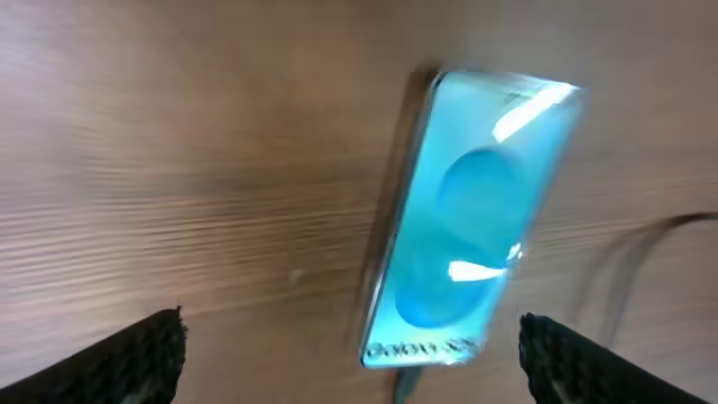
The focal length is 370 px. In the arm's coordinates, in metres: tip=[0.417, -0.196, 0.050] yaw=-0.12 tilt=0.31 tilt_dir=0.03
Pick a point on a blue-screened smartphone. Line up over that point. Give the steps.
Blue-screened smartphone: at (497, 118)
Where the gripper would land: (314, 231)
Gap right in the image: about 0.070 m
Gap up in the image: about 0.044 m
Image right, in the arm's axes = (cos(yaw), sin(yaw)) = (cos(-0.12), sin(-0.12)) = (0.993, -0.120)
Image up, in the arm's axes = (-sin(yaw), cos(yaw)) = (0.120, 0.993)
Move = gap right * image right + gap up * image up = 0.070 * (0.993, -0.120) + 0.044 * (0.120, 0.993) = (0.075, 0.035) m
Goal = tip + move = (0.417, -0.196) + (0.075, 0.035) = (0.492, -0.161) m
Length of the move = sqrt(0.075^2 + 0.035^2) = 0.083 m
Lined up before moving (within 0.02 m)? 0.083 >= 0.02, so no
